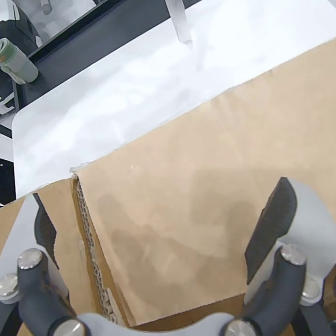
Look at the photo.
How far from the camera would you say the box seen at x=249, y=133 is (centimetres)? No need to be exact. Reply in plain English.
The depth of the box seen at x=249, y=133 is 15 centimetres.
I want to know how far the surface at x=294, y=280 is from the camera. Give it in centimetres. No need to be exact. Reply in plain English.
The surface at x=294, y=280 appears at a camera distance of 7 centimetres.
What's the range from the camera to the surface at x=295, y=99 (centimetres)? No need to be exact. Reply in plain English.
Along the camera's viewing axis, the surface at x=295, y=99 is 15 centimetres out.
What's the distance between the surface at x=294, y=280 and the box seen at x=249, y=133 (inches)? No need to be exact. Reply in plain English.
The Euclidean distance from the surface at x=294, y=280 to the box seen at x=249, y=133 measures 4 inches.
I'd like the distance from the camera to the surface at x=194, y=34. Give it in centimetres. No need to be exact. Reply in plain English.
The surface at x=194, y=34 appears at a camera distance of 38 centimetres.
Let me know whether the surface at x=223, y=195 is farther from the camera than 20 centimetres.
no
